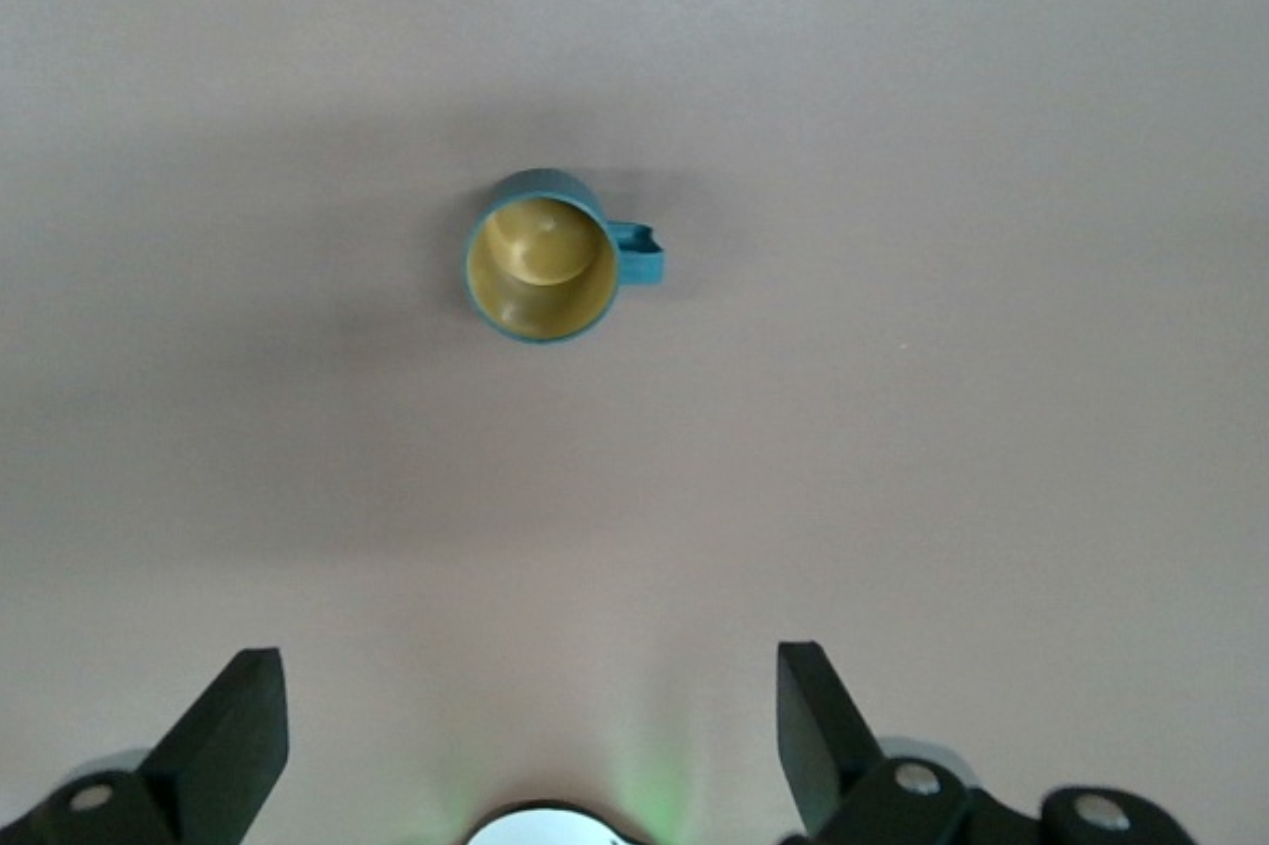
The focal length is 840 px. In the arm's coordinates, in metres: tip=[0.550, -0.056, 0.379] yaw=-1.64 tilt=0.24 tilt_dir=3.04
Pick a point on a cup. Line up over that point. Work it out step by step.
Cup: at (545, 266)
Spot straight below the gripper: (566, 241)
Offset right in the picture ≈ -0.013 m
Offset up in the picture ≈ -0.016 m
Picture right, in the arm's axes = (cos(yaw), sin(yaw)) = (cos(-1.64), sin(-1.64)) = (-0.069, -0.998)
Picture up, in the arm's axes = (-sin(yaw), cos(yaw)) = (0.998, -0.069)
Move = offset right × picture right + offset up × picture up = -0.013 × (-0.069, -0.998) + (-0.016) × (0.998, -0.069) = (-0.015, 0.014) m
New position = tip + move = (0.550, -0.056) + (-0.015, 0.014) = (0.535, -0.042) m
Length of the move = √((-0.015)² + 0.014²) = 0.021 m
Lined up before moving (within 0.02 m)? 0.021 ≥ 0.02, so no
